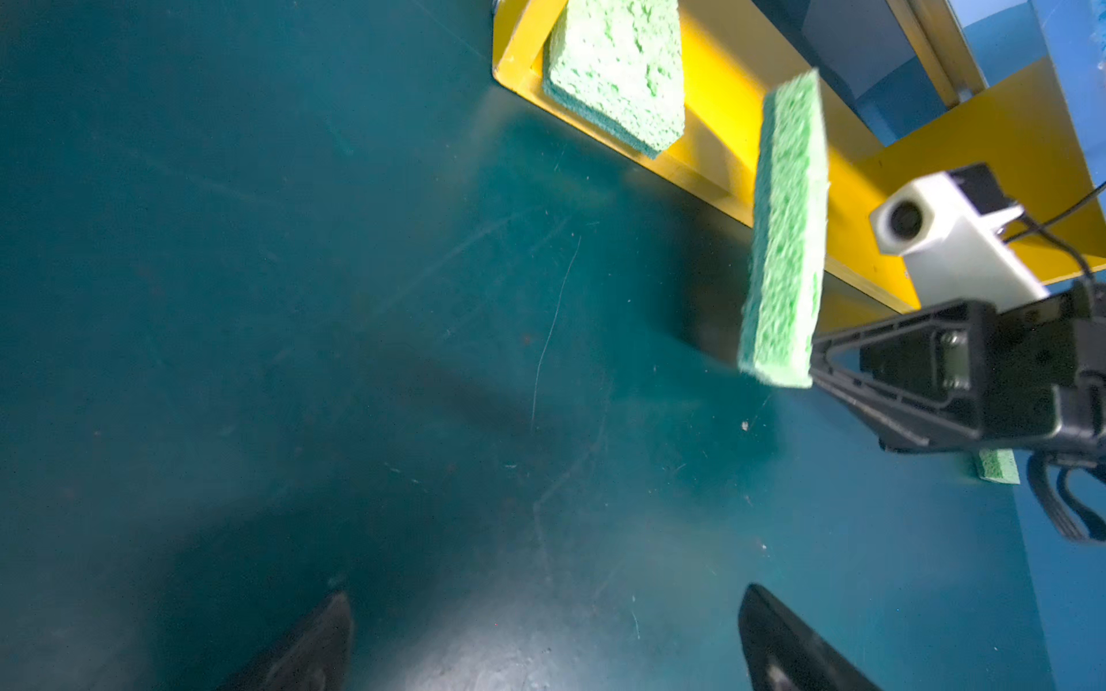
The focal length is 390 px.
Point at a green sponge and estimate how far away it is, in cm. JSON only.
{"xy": [792, 164], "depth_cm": 16.5}
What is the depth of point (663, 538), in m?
0.172
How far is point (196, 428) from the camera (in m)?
0.097
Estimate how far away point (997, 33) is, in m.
0.392
